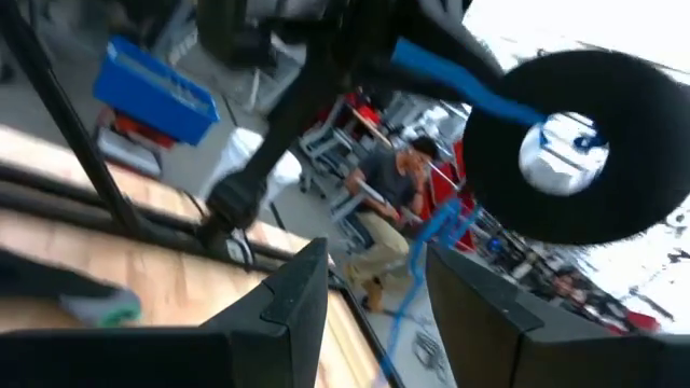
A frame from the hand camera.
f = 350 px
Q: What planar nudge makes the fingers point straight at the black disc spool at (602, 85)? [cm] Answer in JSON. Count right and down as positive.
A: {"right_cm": 6.5, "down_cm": -5.0}
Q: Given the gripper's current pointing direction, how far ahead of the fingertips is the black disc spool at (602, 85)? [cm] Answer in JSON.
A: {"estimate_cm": 1.2}
